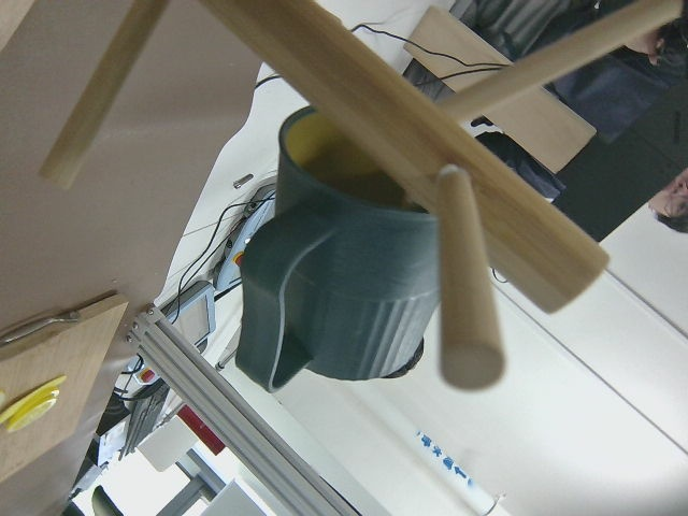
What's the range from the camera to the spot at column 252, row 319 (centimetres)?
15.9

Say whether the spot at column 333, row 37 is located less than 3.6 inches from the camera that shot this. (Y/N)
N

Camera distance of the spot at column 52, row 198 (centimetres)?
39.3

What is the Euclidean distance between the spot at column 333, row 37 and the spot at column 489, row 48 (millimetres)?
980

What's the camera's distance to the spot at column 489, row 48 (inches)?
39.7

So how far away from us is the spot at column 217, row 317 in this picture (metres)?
1.343

